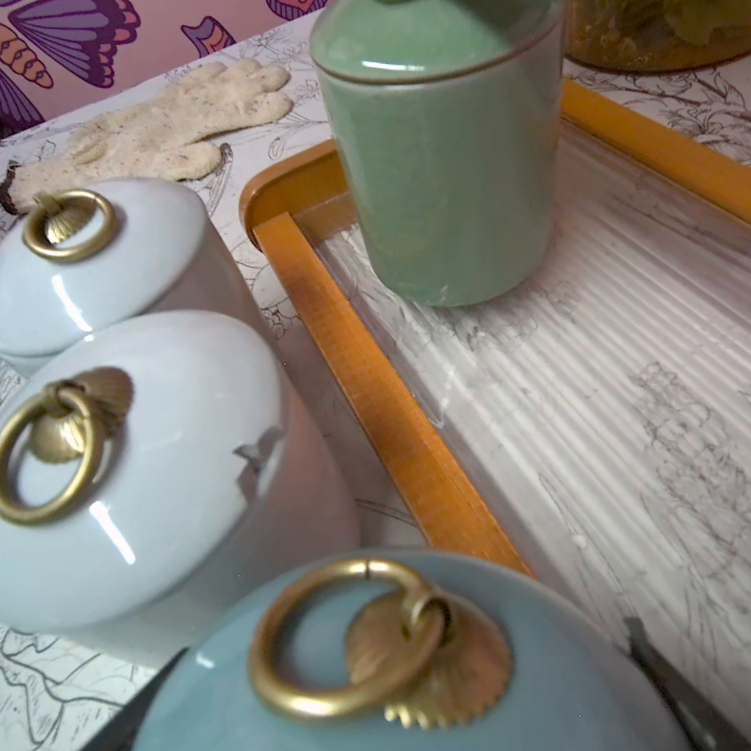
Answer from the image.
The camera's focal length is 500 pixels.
If the white canister seen at (119, 251) were nudged toward the picture's centre line, which way would it travel, right or left?
Answer:
right
Would a block dropped immediately to the image-left of the green canister seen at (437, 46) crowd the space between the green canister seen at (437, 46) and the white canister seen at (119, 251)?
Answer:
yes
